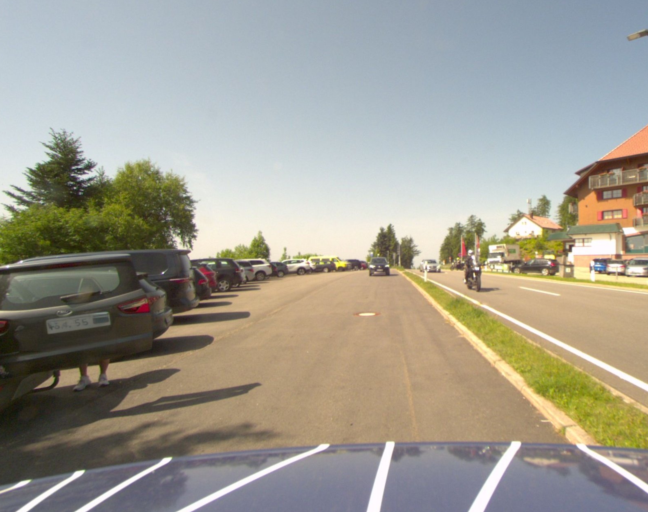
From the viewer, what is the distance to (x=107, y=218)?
21.9 meters

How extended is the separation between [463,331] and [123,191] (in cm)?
2410

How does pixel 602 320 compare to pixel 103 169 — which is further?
pixel 103 169

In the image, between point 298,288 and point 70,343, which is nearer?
point 70,343

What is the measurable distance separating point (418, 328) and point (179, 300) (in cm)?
596

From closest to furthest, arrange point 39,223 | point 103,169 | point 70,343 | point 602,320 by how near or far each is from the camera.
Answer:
point 70,343 < point 602,320 < point 39,223 < point 103,169

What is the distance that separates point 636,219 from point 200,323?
55.1m

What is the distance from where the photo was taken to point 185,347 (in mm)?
7795

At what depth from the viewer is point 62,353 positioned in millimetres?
3939

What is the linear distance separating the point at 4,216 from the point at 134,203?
5979 mm

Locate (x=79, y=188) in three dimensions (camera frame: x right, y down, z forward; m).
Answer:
(-14.12, -4.01, 25.36)

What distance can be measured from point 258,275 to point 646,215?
47614 millimetres

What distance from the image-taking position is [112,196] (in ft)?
82.8

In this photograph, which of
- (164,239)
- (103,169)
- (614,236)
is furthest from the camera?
(614,236)

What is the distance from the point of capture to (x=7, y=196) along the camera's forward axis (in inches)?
968

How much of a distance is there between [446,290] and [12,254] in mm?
19403

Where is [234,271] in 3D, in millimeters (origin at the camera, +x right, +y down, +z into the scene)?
(-4168, 800, 19551)

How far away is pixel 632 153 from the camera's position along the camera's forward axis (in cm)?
4198

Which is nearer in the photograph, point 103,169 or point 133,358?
point 133,358

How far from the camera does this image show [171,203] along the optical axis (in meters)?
28.7

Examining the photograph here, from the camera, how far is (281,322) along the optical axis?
1005 cm

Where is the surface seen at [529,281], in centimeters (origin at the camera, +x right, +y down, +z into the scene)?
(1236, 157, 2039)

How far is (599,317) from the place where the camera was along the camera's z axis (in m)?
8.22
